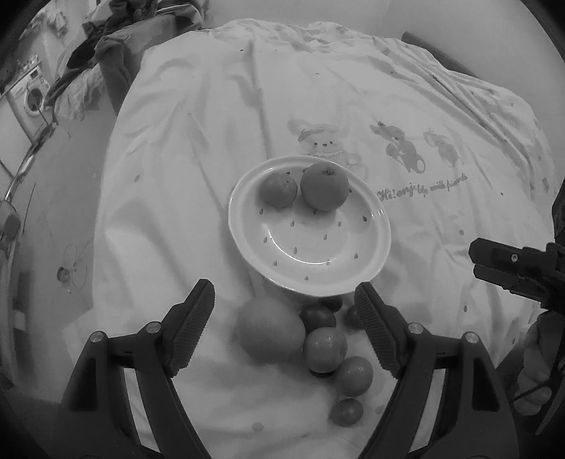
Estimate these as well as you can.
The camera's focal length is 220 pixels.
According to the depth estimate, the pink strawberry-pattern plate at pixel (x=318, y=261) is 24.5 cm from the camera.
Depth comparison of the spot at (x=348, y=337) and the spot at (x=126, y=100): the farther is the spot at (x=126, y=100).
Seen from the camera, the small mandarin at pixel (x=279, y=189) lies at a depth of 25.5 cm.
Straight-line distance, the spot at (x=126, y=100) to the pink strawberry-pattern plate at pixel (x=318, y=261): 41.4 cm.
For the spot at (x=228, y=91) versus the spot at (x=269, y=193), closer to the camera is the spot at (x=269, y=193).
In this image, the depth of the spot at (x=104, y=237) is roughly 19.8 cm.
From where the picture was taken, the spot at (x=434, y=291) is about 22.5 cm away.
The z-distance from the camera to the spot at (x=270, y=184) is 25.7 cm.
